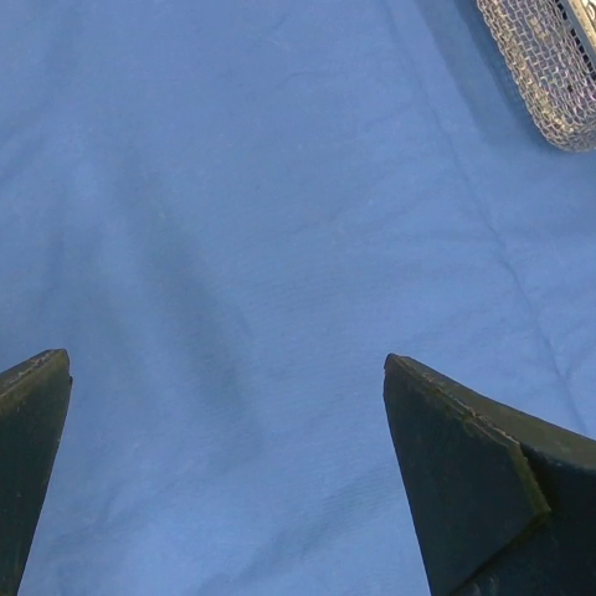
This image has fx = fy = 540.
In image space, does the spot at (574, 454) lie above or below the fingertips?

below

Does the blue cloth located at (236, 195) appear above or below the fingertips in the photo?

above

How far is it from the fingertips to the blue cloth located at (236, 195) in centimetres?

approximately 17.3 cm

